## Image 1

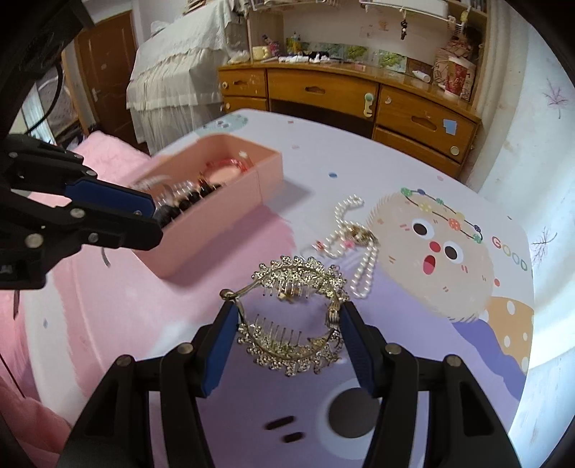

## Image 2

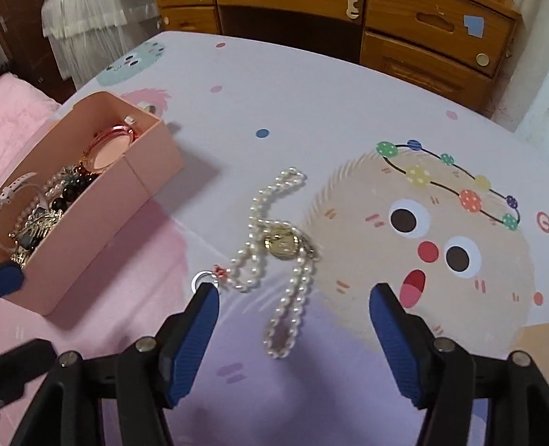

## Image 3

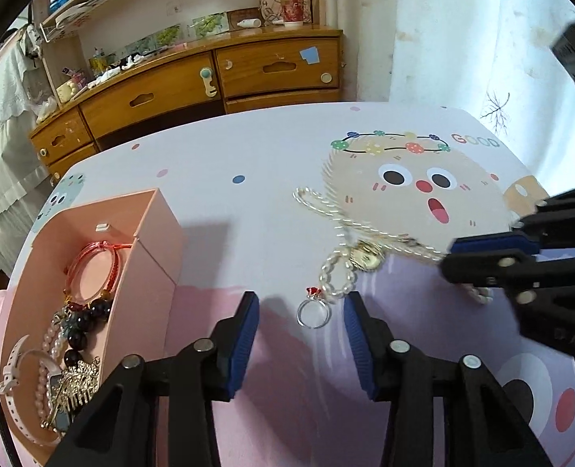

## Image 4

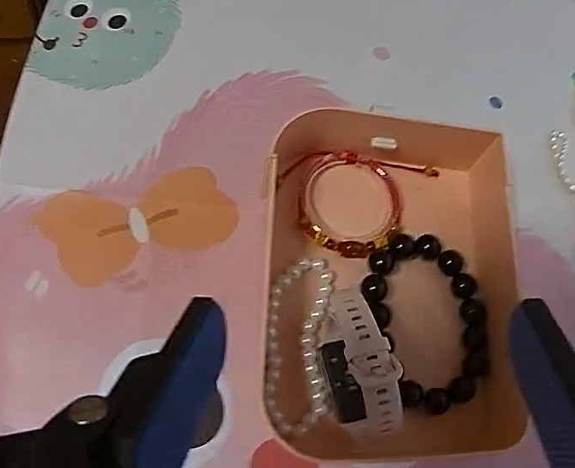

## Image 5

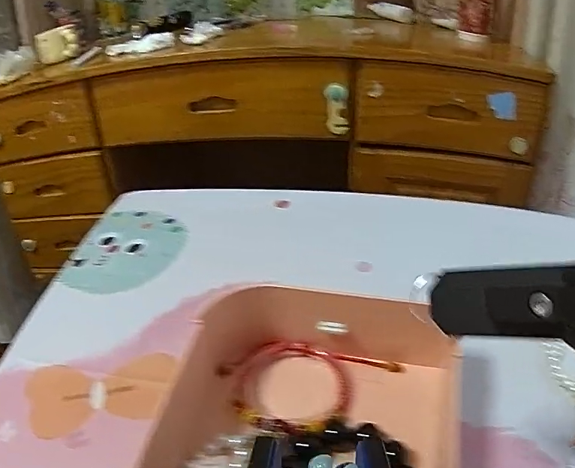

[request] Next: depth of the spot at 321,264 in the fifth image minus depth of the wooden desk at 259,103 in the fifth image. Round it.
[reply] about -0.46 m
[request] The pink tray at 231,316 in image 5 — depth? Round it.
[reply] about 0.25 m
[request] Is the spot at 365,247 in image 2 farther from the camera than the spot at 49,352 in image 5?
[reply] nope
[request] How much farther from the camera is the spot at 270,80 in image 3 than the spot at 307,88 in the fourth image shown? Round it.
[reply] 0.26 m
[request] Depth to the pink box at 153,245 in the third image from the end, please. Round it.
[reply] about 0.12 m
